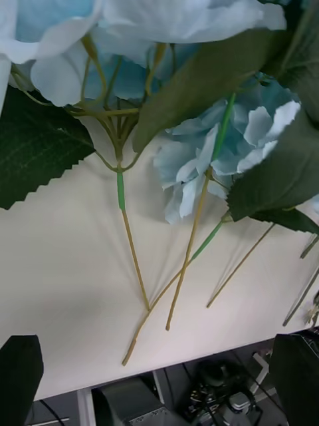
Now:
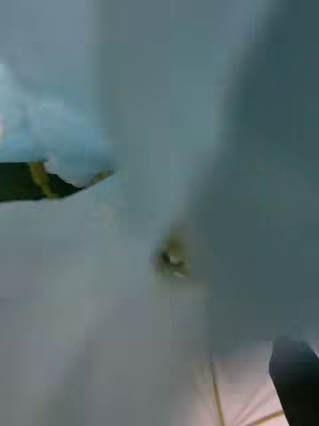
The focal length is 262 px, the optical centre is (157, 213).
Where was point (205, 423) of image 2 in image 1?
[134, 301]
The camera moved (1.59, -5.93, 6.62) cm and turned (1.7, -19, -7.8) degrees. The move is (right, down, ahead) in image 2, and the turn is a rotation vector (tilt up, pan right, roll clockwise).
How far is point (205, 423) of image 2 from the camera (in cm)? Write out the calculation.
Match in image 1: (134, 301)
Lens distortion: too large to triangulate
Depth by eye ~ 19.9 cm
